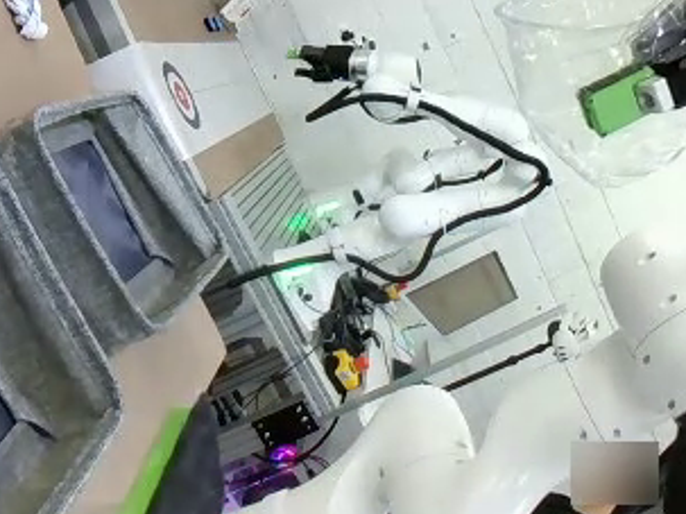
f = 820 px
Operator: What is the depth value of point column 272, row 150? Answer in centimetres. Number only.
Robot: 265
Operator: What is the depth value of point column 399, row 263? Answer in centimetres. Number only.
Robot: 244
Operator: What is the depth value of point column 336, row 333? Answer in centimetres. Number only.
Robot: 213
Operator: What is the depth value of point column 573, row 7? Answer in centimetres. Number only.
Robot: 40
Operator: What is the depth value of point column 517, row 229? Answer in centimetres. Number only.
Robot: 342
